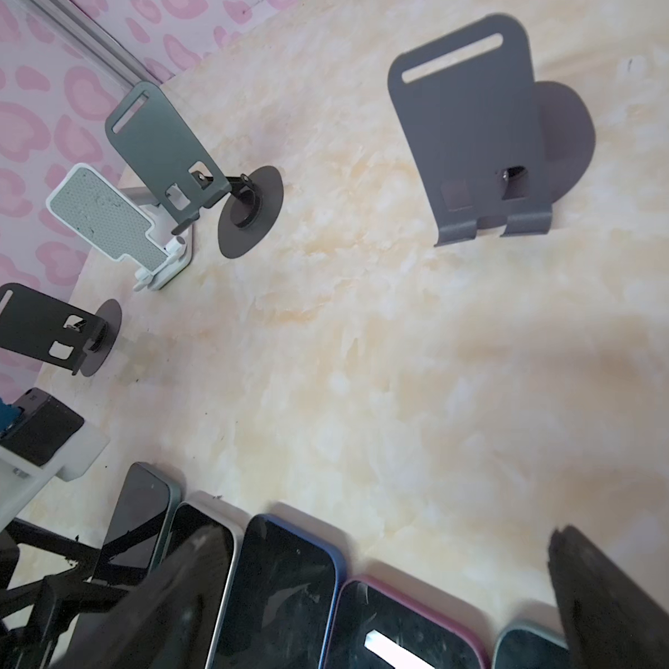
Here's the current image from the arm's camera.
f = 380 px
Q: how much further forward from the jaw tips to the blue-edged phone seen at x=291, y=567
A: 6 cm.
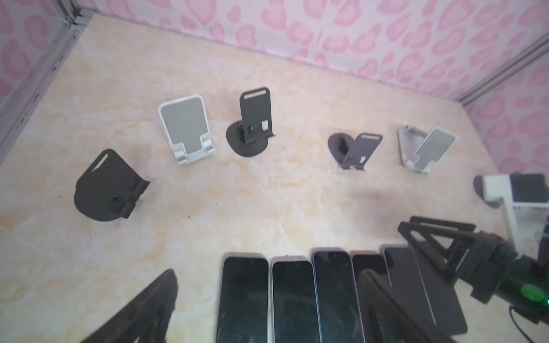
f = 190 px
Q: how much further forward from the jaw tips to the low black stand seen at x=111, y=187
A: 15 cm.
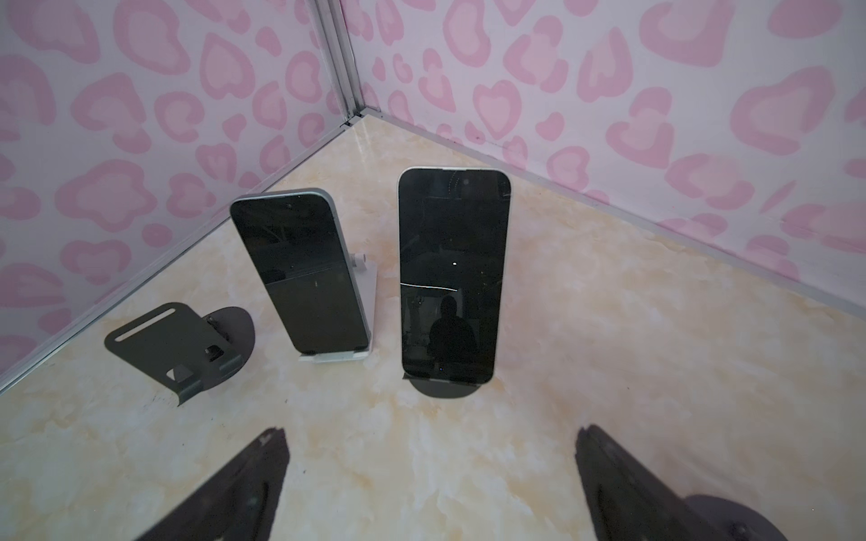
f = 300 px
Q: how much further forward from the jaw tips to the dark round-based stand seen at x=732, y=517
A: 5 cm.
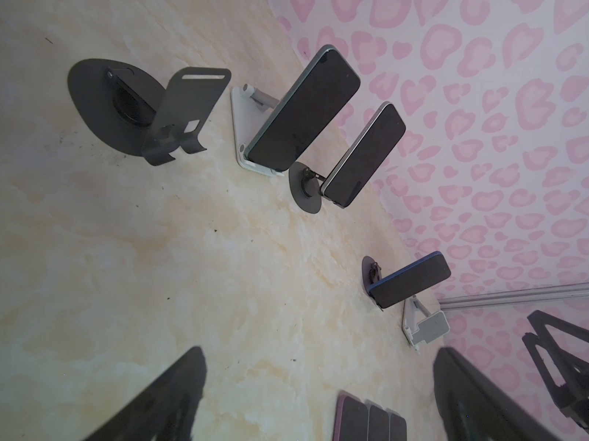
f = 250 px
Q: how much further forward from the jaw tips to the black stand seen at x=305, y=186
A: 32 cm.
